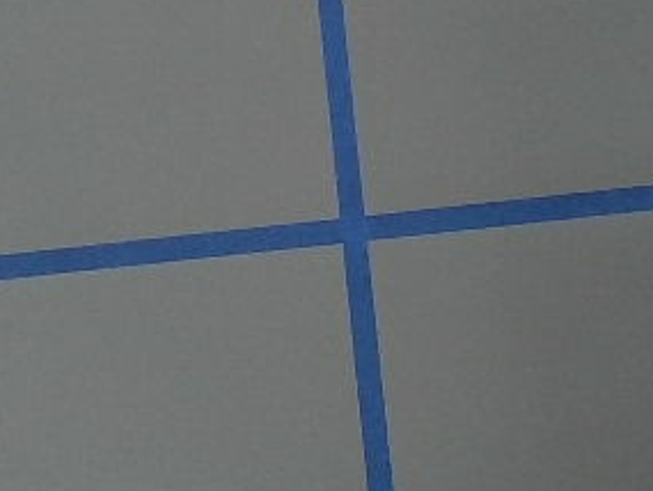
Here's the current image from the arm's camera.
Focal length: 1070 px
Work out how far pixel x=90, y=239 is from the camera's viewpoint. Measure in centimeters. A rough figure will do. Number only.
43
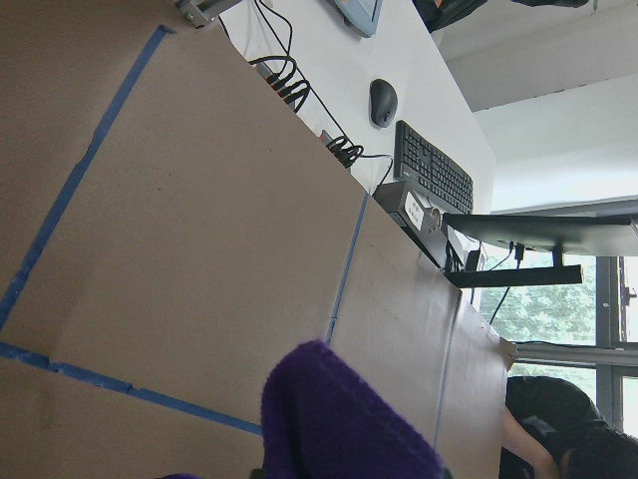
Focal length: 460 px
Work out how far pixel x=93, y=88 is from the camera's viewpoint. Measure in centimeters. A rough figure will do. Number only.
42
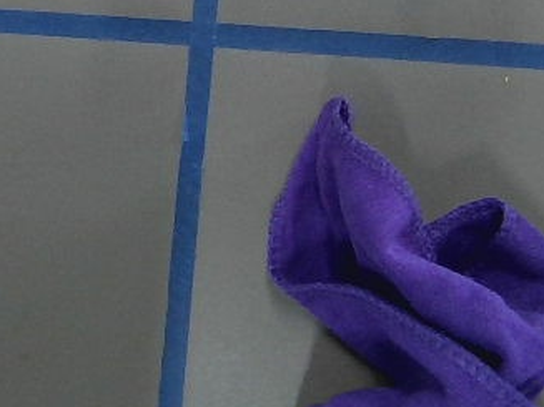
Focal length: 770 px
Work out how far pixel x=303, y=284 is from the camera's viewpoint. Measure in centimeters. A rough figure will do. Number only.
30
